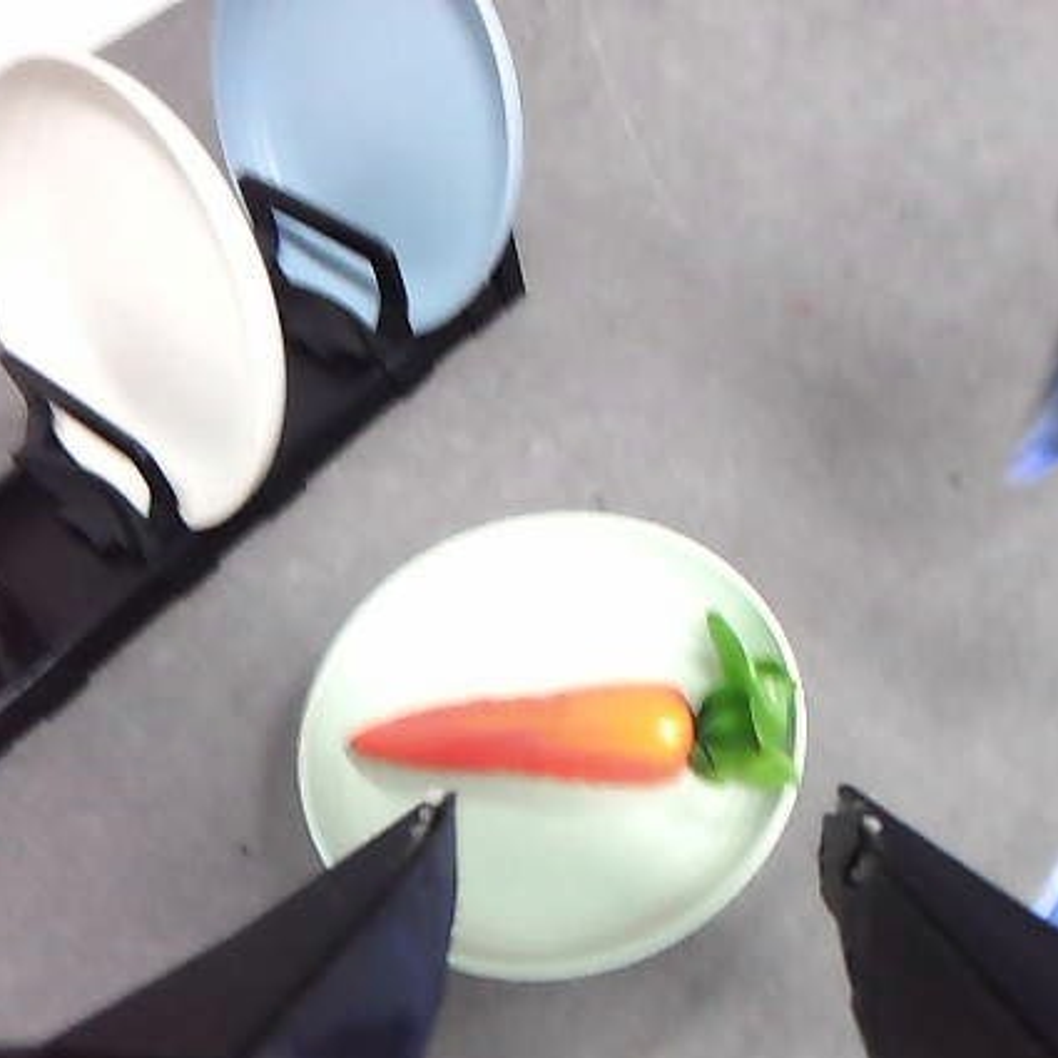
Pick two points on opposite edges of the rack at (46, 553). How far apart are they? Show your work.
Real size ≈ 13.1 cm
Edges: (1, 355), (201, 577)
Size in pixels = √((201 − 1)² + (577 − 355)²) = 299 px
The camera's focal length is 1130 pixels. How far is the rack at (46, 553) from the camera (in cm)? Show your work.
Distance = focal length × real size / size in pixels = 1130 × 13.1 / 299 = 49.5 cm
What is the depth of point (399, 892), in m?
0.106
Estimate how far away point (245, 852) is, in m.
0.457
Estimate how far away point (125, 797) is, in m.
0.472
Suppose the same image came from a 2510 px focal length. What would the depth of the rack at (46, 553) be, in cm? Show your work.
Distance = focal length × real size / size in pixels = 2510 × 13.1 / 299 = 110.0 cm
